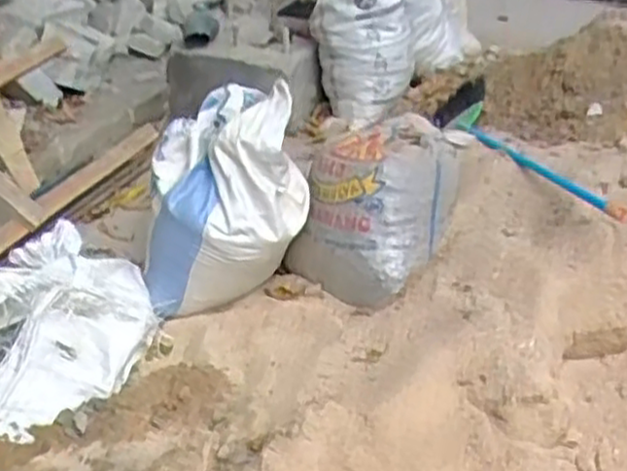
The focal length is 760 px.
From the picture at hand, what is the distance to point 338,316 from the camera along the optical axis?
5.349 ft

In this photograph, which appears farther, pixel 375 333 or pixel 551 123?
pixel 551 123

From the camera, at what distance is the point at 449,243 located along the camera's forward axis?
5.516 ft

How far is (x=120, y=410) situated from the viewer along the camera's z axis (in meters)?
1.497

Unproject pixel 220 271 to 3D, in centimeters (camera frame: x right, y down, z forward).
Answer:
(-20.0, 7.8, 164.7)

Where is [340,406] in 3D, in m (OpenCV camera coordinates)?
(0.048, 0.301, 1.341)

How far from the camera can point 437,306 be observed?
5.102ft

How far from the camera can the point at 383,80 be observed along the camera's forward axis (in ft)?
8.230

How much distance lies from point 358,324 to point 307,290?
0.170 metres

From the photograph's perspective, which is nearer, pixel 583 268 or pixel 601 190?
pixel 583 268

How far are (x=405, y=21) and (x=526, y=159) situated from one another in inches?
30.74

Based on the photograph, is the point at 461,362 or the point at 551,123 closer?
the point at 461,362

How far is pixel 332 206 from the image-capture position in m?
1.685

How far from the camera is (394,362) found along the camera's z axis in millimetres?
1461

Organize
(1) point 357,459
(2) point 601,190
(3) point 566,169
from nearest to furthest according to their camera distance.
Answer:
1. (1) point 357,459
2. (2) point 601,190
3. (3) point 566,169

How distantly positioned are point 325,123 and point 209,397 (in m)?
1.315

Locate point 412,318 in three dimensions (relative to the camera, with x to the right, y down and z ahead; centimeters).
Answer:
(20.5, 17.2, 156.4)

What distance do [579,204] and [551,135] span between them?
43.2cm

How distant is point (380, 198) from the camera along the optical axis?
1658 millimetres

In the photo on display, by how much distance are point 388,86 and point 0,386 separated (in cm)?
156.5

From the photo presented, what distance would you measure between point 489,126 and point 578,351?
0.818 metres

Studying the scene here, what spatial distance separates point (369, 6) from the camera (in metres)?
2.374

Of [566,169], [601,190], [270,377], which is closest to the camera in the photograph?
[270,377]
